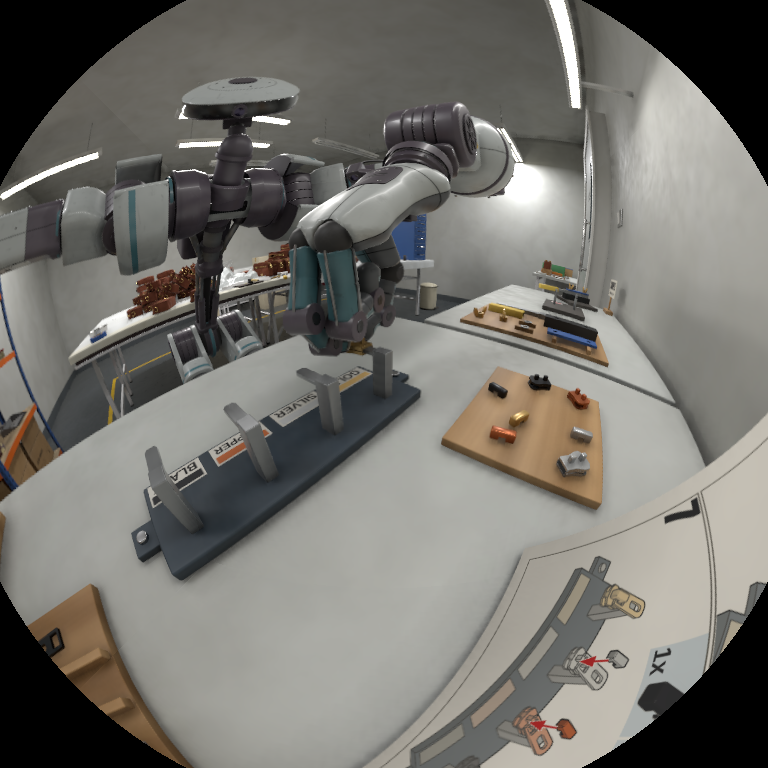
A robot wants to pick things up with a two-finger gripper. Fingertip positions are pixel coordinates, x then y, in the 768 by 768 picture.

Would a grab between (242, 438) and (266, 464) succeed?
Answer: No

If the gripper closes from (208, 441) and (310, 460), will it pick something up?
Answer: Yes

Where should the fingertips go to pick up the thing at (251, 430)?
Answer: [[232, 463], [273, 438]]

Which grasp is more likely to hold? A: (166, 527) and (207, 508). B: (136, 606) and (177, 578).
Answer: A

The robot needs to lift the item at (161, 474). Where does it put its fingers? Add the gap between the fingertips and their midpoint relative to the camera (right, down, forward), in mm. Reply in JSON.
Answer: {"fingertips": [[163, 524], [206, 497]], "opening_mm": 33, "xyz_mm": [-111, 71, 103]}

